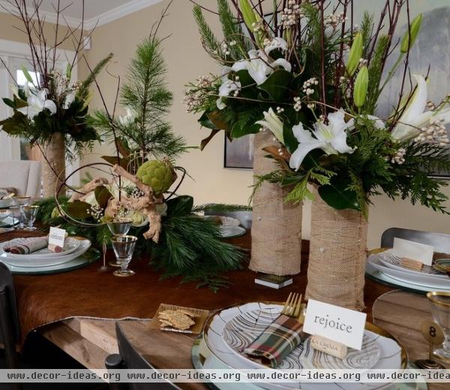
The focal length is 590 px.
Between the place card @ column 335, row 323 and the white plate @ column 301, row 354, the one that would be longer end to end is the white plate.
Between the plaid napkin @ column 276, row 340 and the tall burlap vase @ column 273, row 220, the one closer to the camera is the plaid napkin.
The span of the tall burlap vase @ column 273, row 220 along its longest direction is 13 inches.
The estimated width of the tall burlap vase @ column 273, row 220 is 4 inches.
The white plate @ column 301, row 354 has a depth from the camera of 35 inches.
